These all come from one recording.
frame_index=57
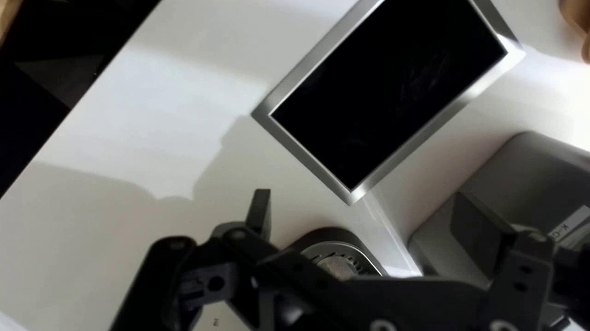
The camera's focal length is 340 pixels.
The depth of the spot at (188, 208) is 0.473 m.
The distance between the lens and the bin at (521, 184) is 0.400 m.
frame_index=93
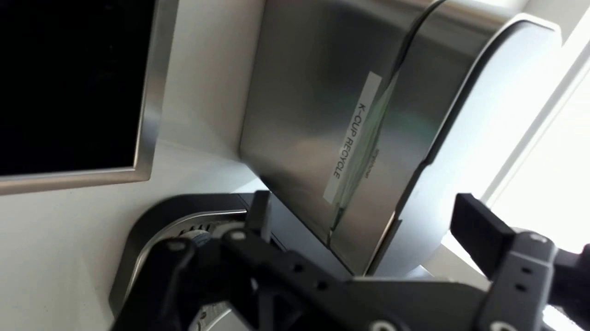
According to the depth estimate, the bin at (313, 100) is 0.299 m from the camera.
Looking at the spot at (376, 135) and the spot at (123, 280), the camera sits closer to the spot at (376, 135).
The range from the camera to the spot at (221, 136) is 0.398 m.
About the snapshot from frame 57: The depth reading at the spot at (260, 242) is 0.111 m.
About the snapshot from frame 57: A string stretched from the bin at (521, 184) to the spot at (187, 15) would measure 0.435 m.
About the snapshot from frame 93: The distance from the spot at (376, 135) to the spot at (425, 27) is 0.077 m.
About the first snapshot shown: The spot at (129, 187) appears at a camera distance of 0.457 m.
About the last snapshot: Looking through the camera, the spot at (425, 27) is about 0.212 m away.
